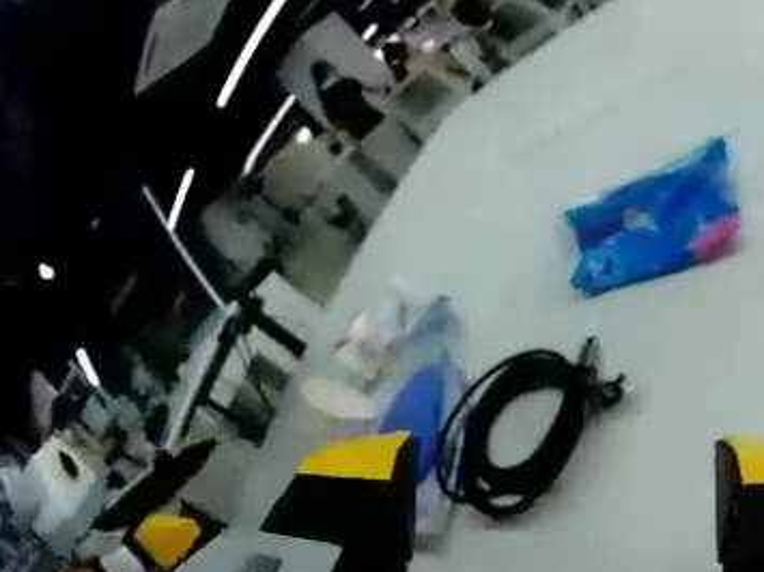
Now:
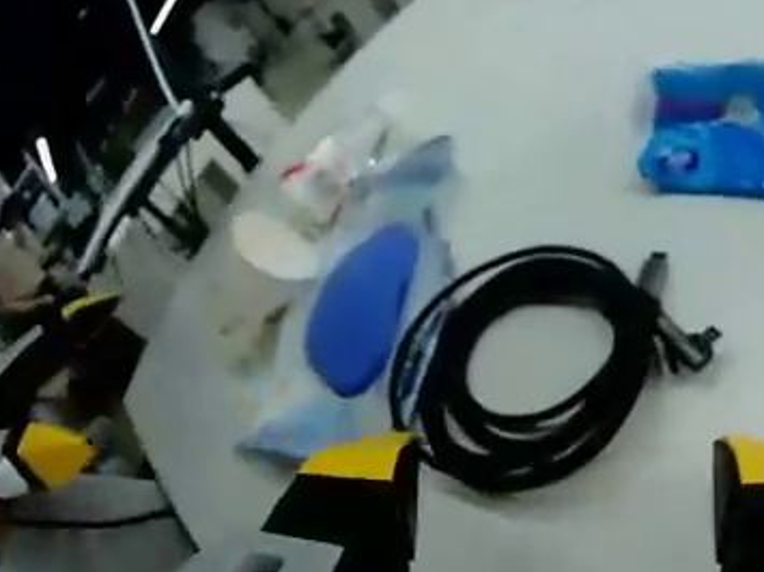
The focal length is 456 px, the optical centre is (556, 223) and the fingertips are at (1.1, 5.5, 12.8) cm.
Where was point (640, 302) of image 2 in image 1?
[578, 373]
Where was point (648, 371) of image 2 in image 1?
[585, 413]
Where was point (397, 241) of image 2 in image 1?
[427, 378]
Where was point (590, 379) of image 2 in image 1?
[552, 425]
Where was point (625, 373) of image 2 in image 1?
[570, 417]
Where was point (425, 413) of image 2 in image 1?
[463, 482]
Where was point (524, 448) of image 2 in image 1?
[518, 478]
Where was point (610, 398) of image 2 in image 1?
[563, 436]
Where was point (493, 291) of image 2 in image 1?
[495, 391]
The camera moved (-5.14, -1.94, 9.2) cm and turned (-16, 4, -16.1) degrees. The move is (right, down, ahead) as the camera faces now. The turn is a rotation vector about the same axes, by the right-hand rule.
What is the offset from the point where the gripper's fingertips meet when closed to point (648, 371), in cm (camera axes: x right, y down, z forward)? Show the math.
Same point in image 1: (585, 413)
Lens distortion: small
With the camera's turn undone = (585, 413) rotated by (16, -4, 16.1) degrees = (519, 274)
Disparity in x = 519 − 648 = -129 px
Pixels from centre = 519 − 556 = -37 px
Depth = (focal length × move right − pixels from centre × move ahead) / disparity = (456 × (-5.14) − (-37) × 9.2) / (-129) = (-2343.84 − (-340.4)) / (-129) = -2003.44 / (-129) = 15.5 cm
Right of the camera ≈ 3.3 cm
Down from the camera ≈ 5.3 cm
From the fingertips = (right, down, depth) − fingertips = (3.3, 5.3, 15.5) − (1.1, 5.5, 12.8) = (2.2, -0.2, 2.7) cm
Would closing now pinch that exact spot? no
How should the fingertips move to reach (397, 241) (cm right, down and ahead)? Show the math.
Same point in image 1: (427, 378)
Lens distortion: too large to triangulate
Depth ≈ 25.9 cm
Right of the camera ≈ -9.5 cm
Down from the camera ≈ 1.1 cm
From the fingertips = (right, down, depth) − fingertips = (-9.5, 1.1, 25.9) − (1.1, 5.5, 12.8) = (-10.6, -4.4, 13.1) cm
Would closing now pinch that exact spot? no
